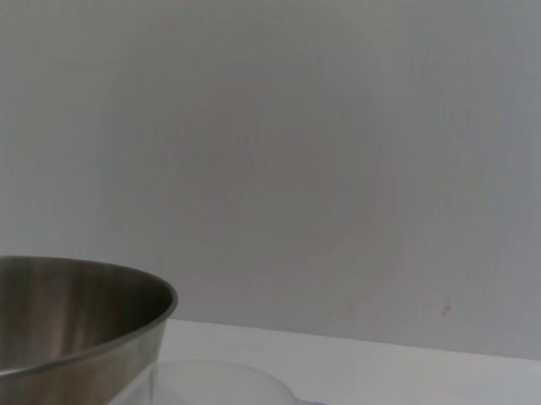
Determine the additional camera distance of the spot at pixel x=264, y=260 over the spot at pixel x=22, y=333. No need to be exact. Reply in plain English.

Something like 0.16 m.

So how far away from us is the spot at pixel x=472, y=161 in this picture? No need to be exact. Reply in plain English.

Depth: 0.45 m.

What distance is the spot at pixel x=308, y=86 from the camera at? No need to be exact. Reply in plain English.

Around 0.46 m.

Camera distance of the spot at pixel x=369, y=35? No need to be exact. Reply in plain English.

Close to 0.45 m.

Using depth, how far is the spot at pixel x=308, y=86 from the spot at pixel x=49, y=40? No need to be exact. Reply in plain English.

Looks like 0.25 m.

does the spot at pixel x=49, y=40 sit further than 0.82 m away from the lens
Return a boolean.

False

